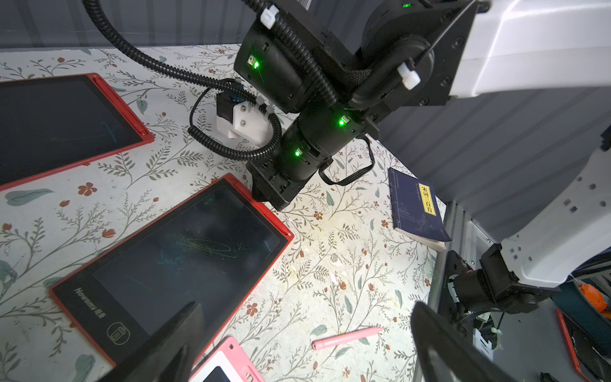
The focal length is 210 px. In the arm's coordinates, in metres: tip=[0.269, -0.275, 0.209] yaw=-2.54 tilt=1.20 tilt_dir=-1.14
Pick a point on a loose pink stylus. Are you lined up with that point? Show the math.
Loose pink stylus: pixel (347, 338)
Going straight down, the gripper lands at: (232, 352)
Error right in the picture ≈ 0.152 m
Error up in the picture ≈ 0.020 m
Picture right, in the arm's axes = (cos(yaw), sin(yaw)) = (cos(-2.54), sin(-2.54)) = (-0.824, -0.566)
Picture up, in the arm's axes = (-sin(yaw), cos(yaw)) = (0.566, -0.824)
Move = error right * picture right + error up * picture up = 0.152 * (-0.824, -0.566) + 0.020 * (0.566, -0.824) = (-0.114, -0.103) m
Goal = tip + move = (0.269, -0.275) + (-0.114, -0.103) = (0.155, -0.378) m
Length of the move = sqrt((-0.114)^2 + (-0.103)^2) = 0.154 m
Lined up (within 0.02 m)? 0.154 >= 0.02, so no
